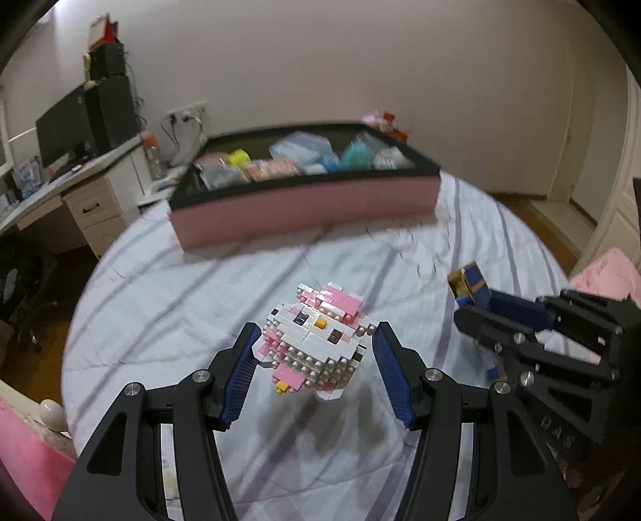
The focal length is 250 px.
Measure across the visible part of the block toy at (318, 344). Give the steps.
True size ≈ 4.3 cm
Edges: (266, 318), (358, 364)
Size in the image = √((358 − 266)² + (364 − 318)²) = 103 px
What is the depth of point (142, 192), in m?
0.976
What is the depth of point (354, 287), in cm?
18.4
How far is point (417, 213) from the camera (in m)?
0.258
